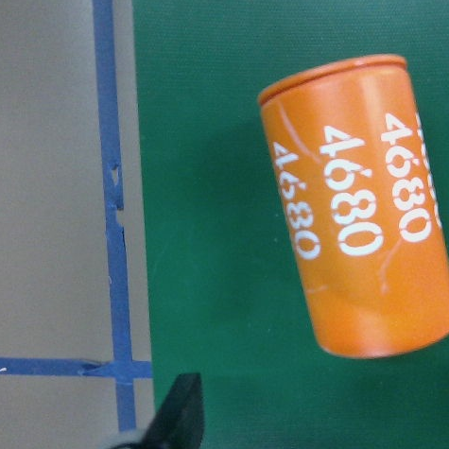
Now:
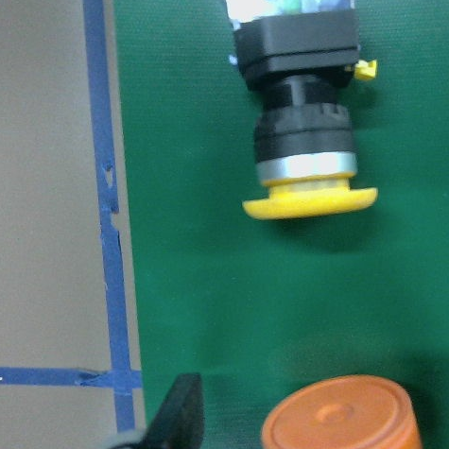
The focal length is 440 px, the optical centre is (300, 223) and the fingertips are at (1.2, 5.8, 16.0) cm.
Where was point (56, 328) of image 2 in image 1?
[59, 320]
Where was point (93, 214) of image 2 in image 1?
[99, 210]
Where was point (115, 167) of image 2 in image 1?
[122, 166]
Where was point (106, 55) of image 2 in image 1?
[114, 57]
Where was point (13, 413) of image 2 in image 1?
[16, 404]
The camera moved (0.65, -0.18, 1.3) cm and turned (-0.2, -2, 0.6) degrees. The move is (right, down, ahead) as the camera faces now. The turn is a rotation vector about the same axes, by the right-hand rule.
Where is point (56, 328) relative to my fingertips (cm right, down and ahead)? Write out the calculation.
Same point in image 1: (59, 320)
Lens distortion: small
With the camera's turn undone = (59, 320) rotated by (0.2, 2, -0.6) degrees = (80, 319)
Parallax in x = 80 - 56 = 24 px
Pixels from centre = 80 - 300 = -220 px
Depth = (focal length * move right - pixels from centre * move ahead) / parallax = (440 * 0.65 - (-220) * 1.3) / 24 = (286 - (-286)) / 24 = 572 / 24 = 23.8 cm
Right of the camera = (x - centre x) * depth / focal length = (56 - 300) * 23.8 / 440 = -13.2 cm
Down from the camera = (y - centre y) * depth / focal length = (328 - 223) * 23.8 / 440 = 5.7 cm
From the fingertips = (right, down, depth) - fingertips = (-13.2, 5.7, 23.8) - (1.2, 5.8, 16.0) = (-14.4, -0.1, 7.8) cm
Between the fingers? no
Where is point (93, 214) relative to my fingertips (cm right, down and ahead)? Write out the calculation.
Same point in image 1: (99, 210)
Lens distortion: small
With the camera's turn undone = (99, 210) rotated by (0.2, 2, -0.6) degrees = (117, 211)
Parallax in x = 117 - 93 = 24 px
Pixels from centre = 117 - 300 = -183 px
Depth = (focal length * move right - pixels from centre * move ahead) / parallax = (440 * 0.65 - (-183) * 1.3) / 24 = (286 - (-237.9)) / 24 = 523.9 / 24 = 21.8 cm
Right of the camera = (x - centre x) * depth / focal length = (93 - 300) * 21.8 / 440 = -10.3 cm
Down from the camera = (y - centre y) * depth / focal length = (214 - 223) * 21.8 / 440 = -0.4 cm
From the fingertips = (right, down, depth) - fingertips = (-10.3, -0.4, 21.8) - (1.2, 5.8, 16.0) = (-11.5, -6.2, 5.8) cm
Between the fingers? no
